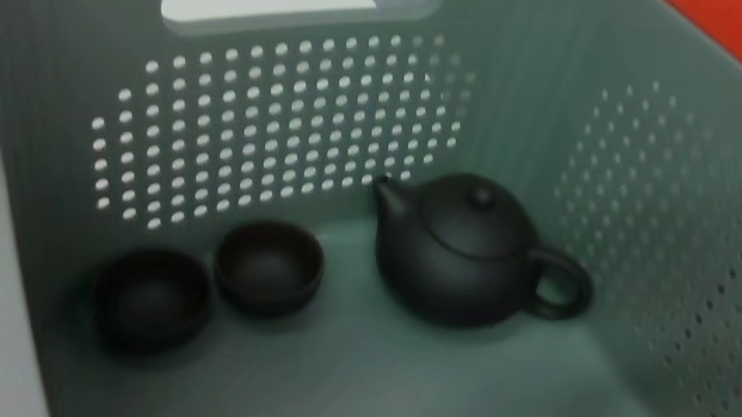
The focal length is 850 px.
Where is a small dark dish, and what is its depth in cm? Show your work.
Pixel: (270, 261)
Endpoints: (215, 269), (323, 269)
Size in pixels = 323 - 215 = 108 px
Actual size ~ 4.7 cm
Distance = focal length * actual size / size in pixels = 850 * 4.7 / 108 = 37.0 cm
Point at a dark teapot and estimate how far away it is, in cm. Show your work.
Pixel: (463, 257)
Endpoints: (376, 254), (547, 247)
Size in pixels = sqrt((547 - 376)**2 + (254 - 247)**2) = 171 px
Actual size ~ 8.1 cm
Distance = focal length * actual size / size in pixels = 850 * 8.1 / 171 = 40.3 cm
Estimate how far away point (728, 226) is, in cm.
33.3
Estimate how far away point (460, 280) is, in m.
0.378
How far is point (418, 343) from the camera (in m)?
0.393
